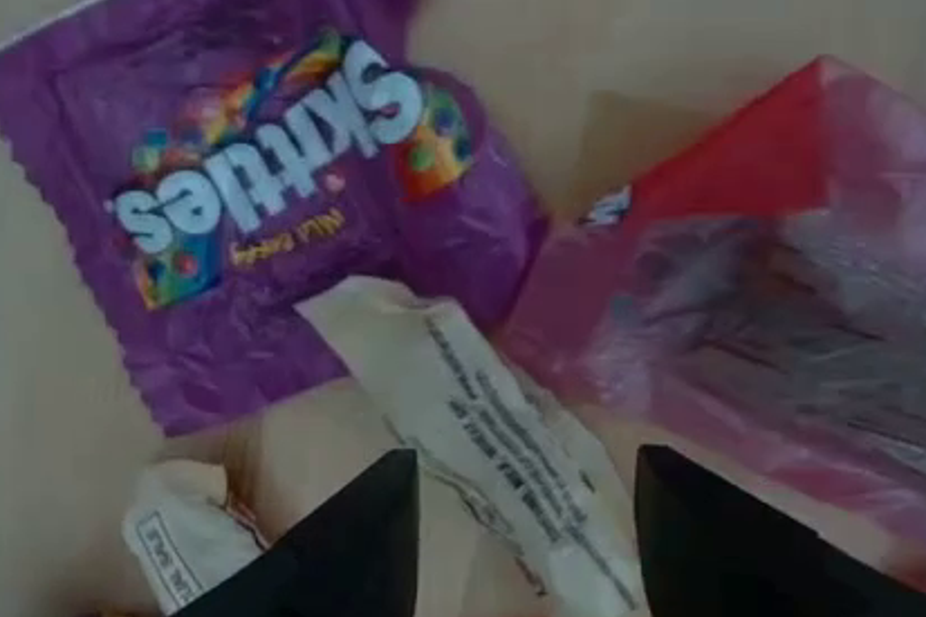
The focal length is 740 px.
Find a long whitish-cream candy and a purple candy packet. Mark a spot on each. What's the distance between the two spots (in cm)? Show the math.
Long whitish-cream candy: at (521, 472), depth ≈ 12.1 cm
Purple candy packet: at (258, 162), depth ≈ 12.1 cm
Difference in the image plane ≈ 6.7 cm
Depth difference = 12.1 - 12.1 = 0.0 cm
Distance = √(difference in the image plane² + depth difference²) = √(6.7² + 0.0²) = 6.7 cm
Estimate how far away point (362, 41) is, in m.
0.107
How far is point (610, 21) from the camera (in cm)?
11.5
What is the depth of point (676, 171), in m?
0.115
